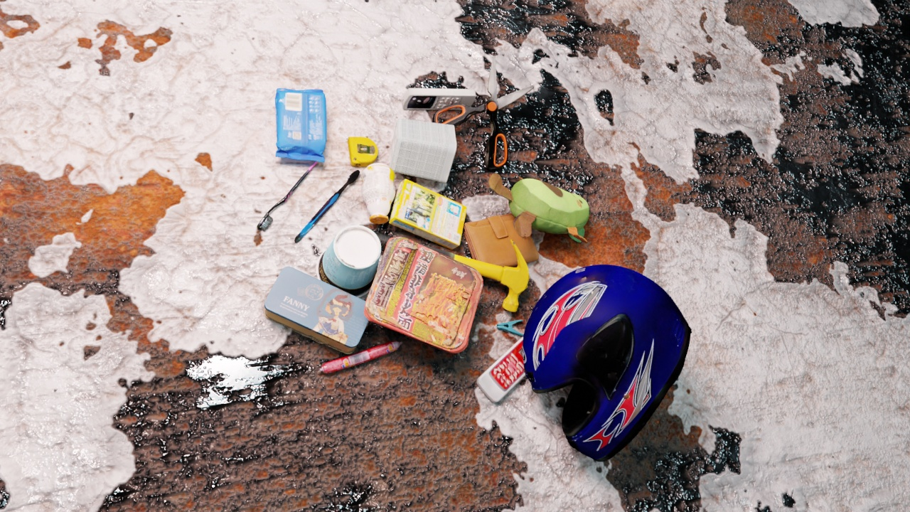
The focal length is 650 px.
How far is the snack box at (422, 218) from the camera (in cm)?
122.7
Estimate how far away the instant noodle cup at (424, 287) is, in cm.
112.0
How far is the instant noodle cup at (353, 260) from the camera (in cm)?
111.7
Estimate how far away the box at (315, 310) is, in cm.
109.8
